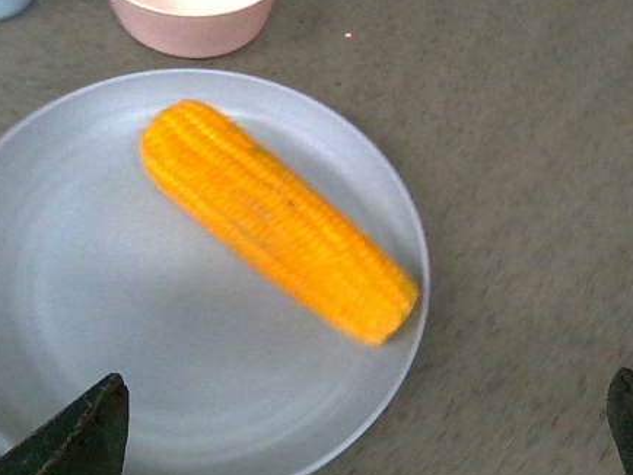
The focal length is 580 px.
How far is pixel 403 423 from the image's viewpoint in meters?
0.273

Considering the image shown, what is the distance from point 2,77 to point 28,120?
0.076 m

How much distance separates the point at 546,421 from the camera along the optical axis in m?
0.285

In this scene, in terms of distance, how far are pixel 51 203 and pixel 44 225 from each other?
1.2 cm

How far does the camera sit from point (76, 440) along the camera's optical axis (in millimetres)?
80

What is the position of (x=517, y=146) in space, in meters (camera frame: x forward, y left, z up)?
(0.384, -0.132, 0.060)

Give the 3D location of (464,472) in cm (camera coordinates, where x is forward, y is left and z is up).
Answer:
(26.5, -6.9, -11.0)

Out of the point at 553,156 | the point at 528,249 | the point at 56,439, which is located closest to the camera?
the point at 56,439

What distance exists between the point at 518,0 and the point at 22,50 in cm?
37.1

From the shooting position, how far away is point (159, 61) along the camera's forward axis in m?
0.370

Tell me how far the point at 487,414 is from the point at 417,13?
0.301 meters

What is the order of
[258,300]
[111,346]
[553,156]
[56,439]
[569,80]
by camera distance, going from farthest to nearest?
[569,80]
[553,156]
[258,300]
[111,346]
[56,439]

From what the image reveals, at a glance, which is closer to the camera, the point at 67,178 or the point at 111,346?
the point at 111,346

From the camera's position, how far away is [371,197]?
0.309m

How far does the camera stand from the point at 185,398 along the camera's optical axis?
25.9cm

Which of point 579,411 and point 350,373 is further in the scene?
point 579,411

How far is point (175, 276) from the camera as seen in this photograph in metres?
0.288

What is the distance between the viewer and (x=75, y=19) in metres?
0.378

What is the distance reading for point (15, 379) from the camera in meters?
0.247

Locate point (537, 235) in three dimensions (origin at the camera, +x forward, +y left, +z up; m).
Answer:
(0.347, -0.132, 0.001)

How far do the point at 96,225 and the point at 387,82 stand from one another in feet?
0.694

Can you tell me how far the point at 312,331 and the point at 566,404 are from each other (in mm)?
136

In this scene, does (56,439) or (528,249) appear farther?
(528,249)
